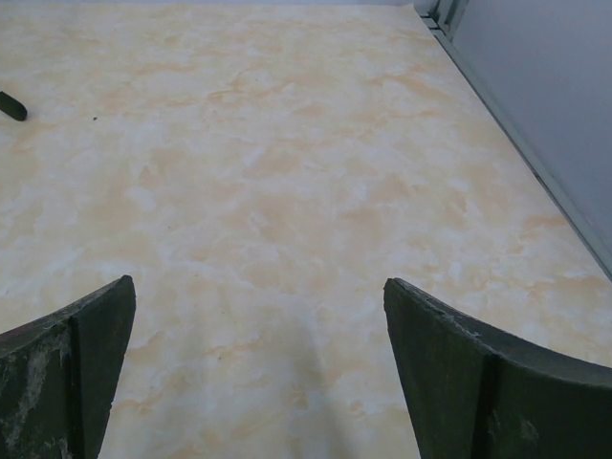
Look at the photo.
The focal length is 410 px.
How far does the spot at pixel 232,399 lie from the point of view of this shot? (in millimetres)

approx. 200 millimetres

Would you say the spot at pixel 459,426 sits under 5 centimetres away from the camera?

no

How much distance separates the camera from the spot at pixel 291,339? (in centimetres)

approx. 22.4 centimetres

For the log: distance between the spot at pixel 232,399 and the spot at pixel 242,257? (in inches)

approx. 3.3 inches

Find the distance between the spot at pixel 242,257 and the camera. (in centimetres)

approx. 25.2 centimetres

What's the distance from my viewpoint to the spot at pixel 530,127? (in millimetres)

approx. 430 millimetres

